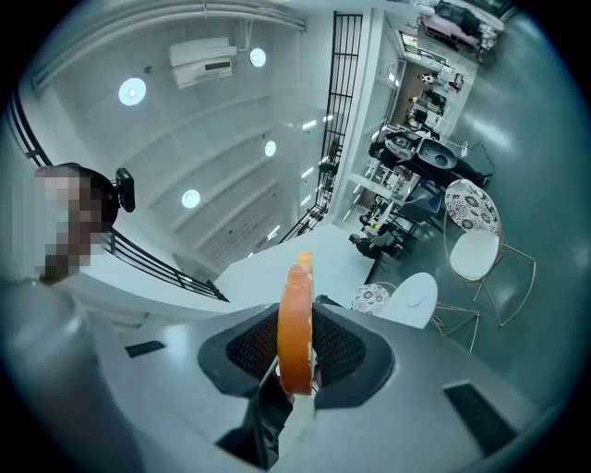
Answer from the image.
Prompt: how far away is pixel x=187, y=301 from the camera in this shot
Report lengths in m. Round it. Digits only.
Response: 1.7

Prompt: For this image, determine the depth of pixel x=184, y=243. Report lengths in m. Round it. Digits only.
Response: 4.2

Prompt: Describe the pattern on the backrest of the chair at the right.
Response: The backrest is white with a dark, rounded floral-like pattern.

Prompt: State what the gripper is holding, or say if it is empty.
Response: The gripper is holding a thin orange object with a curved edge between its black pads.

Prompt: What is the depth value of pixel x=179, y=228? Report lengths in m. Round it. Digits only.
Response: 3.9

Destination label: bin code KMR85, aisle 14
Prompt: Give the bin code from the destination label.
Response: KMR85

Prompt: Identify the one closer to the camera: pixel x=175, y=212 or pixel x=244, y=318.
Response: pixel x=244, y=318

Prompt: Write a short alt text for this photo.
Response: A fisheye view from a gripper in a bright room with round ceiling lights, white chairs and a green floor.

